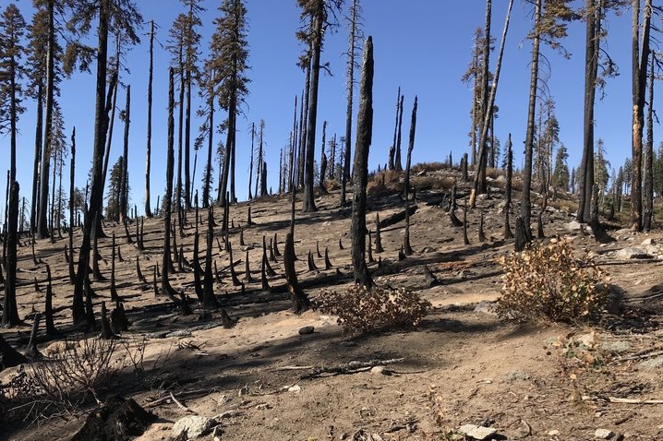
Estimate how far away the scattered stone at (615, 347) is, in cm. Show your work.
Edges: (599, 347), (631, 346)
True size ≈ 33.6 cm
Size in the image = √((631 − 599)² + (347 − 346)²) = 32 px
Focal length ≈ 490 px
Depth = focal length × true size / size in the image = 490 × 33.6 / 32 = 514.5 cm
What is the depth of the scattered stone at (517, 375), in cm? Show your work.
Edges: (505, 379), (530, 375)
True size ≈ 25.9 cm
Size in the image = √((530 − 505)² + (379 − 375)²) = 25 px
Depth = focal length × true size / size in the image = 490 × 25.9 / 25 = 507.6 cm
